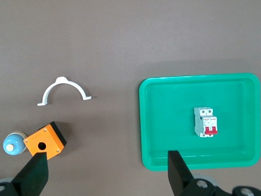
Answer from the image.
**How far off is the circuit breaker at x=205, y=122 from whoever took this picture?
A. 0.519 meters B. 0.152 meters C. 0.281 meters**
A

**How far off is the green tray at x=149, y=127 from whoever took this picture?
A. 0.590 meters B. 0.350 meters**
A

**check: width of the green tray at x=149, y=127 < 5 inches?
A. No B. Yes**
A

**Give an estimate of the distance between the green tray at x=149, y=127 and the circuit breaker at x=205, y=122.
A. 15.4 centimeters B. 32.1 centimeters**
A

